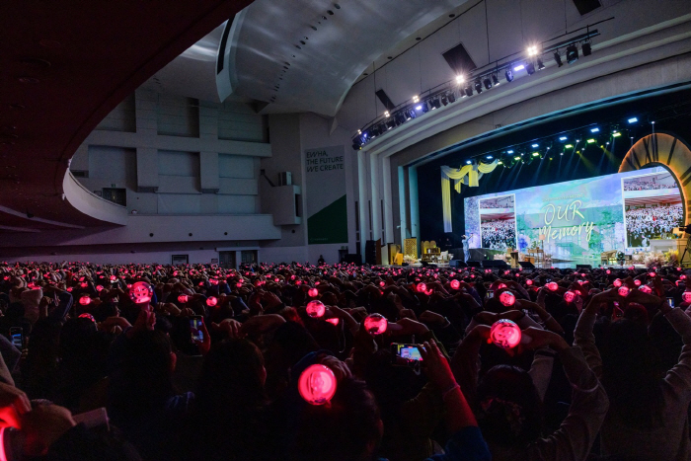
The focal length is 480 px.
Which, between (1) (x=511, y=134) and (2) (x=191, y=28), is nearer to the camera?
(2) (x=191, y=28)

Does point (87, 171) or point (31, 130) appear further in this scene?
point (87, 171)

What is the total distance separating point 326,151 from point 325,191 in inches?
99.3

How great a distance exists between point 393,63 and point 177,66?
32.6 feet

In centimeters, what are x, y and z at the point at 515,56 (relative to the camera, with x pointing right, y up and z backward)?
(579, 591, -1633)

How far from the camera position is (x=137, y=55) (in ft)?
13.3

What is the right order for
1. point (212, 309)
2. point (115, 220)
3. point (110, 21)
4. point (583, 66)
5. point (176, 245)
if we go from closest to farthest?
point (110, 21) → point (212, 309) → point (583, 66) → point (115, 220) → point (176, 245)

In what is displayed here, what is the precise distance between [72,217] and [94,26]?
18084 millimetres

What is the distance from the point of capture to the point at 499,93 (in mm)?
18375

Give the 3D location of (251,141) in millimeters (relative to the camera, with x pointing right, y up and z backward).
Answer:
(-6406, 6037, -32625)

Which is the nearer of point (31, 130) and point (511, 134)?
point (31, 130)

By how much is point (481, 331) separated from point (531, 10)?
16.0 m

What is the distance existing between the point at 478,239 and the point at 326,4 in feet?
48.0

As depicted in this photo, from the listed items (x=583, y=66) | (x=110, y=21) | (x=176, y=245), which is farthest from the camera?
(x=176, y=245)

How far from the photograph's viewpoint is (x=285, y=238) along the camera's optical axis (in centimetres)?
3203

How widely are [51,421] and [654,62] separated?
714 inches

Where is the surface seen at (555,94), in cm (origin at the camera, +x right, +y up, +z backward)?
(793, 515, -1816)

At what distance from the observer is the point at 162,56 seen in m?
4.14

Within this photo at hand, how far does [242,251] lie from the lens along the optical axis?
31.9 metres

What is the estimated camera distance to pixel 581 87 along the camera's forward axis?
56.4ft

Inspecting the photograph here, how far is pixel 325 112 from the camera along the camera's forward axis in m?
27.5

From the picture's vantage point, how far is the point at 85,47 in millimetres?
3789

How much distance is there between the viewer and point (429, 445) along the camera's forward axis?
1955 mm
